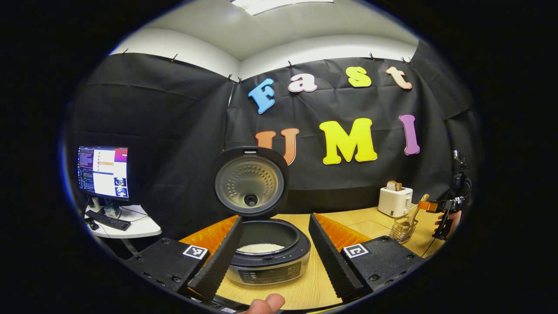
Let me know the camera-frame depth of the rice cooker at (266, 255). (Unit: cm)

19

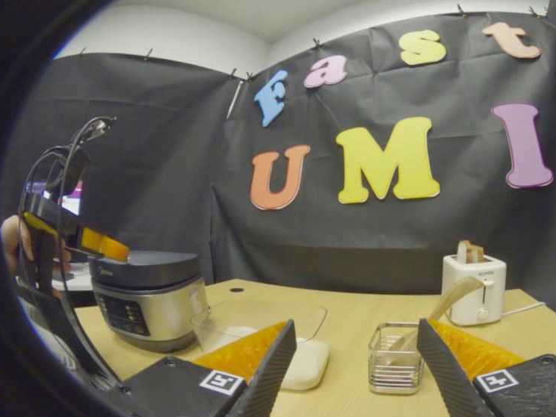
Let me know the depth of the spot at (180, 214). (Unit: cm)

125

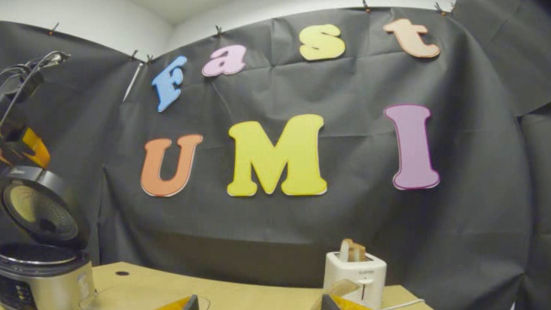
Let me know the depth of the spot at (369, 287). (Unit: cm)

44

